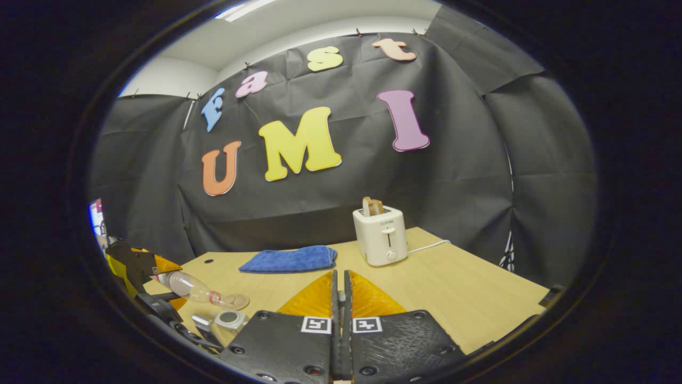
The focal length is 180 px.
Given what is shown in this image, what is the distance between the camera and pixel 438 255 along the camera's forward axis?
465 mm

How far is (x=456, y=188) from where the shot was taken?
0.64 meters

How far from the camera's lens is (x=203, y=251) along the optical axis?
94.9 centimetres

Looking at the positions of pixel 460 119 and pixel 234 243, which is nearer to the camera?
pixel 460 119

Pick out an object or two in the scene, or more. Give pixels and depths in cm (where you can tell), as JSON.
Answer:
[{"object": "teapot", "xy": [229, 319]}, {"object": "bottle", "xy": [187, 288]}, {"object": "blue cloth", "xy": [290, 260], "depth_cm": 62.2}]

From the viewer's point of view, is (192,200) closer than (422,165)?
No

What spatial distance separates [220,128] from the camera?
0.82 m

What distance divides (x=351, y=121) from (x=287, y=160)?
1.142 feet

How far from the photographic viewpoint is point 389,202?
714 mm

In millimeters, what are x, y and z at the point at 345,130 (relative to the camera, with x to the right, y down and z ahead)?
(29, -379, 684)

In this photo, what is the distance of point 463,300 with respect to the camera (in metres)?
0.23

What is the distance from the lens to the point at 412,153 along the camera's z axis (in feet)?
2.12

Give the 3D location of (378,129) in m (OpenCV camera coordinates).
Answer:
(0.165, -0.372, 0.647)

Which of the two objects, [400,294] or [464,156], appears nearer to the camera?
[400,294]

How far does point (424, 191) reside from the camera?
680 millimetres

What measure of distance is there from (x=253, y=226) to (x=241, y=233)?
10.7cm

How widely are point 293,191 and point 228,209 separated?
0.42 metres

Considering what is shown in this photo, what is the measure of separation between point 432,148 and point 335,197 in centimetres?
48.3
